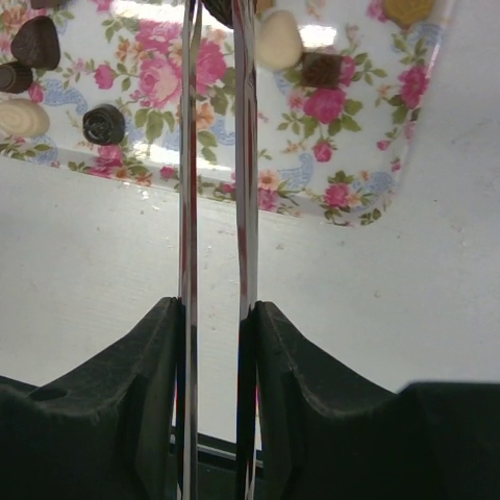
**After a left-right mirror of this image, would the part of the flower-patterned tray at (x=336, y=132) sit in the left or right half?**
left

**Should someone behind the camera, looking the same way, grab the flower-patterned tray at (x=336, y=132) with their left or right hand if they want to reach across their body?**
left

